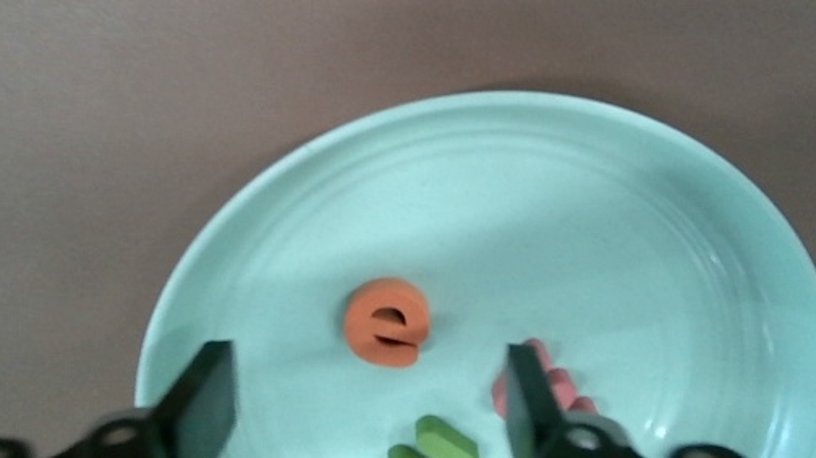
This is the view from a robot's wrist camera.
sideways alignment to the green plate at (622,224) (cm; positive means left) ... -7.1
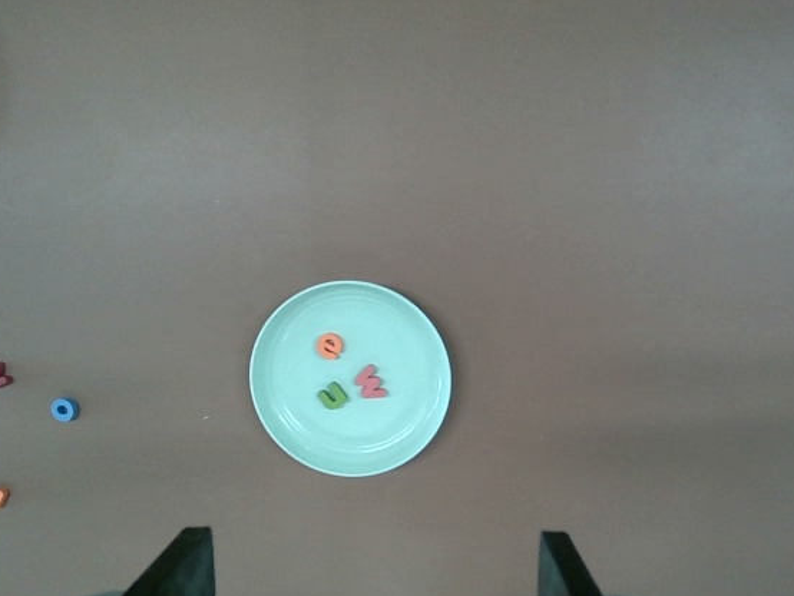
sideways alignment to the green plate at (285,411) (cm; count left as positive) ... +12.1
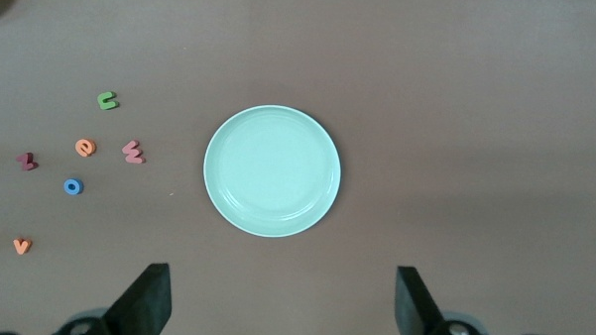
sideways alignment to the green plate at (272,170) (cm; count left as positive) ... +4.5
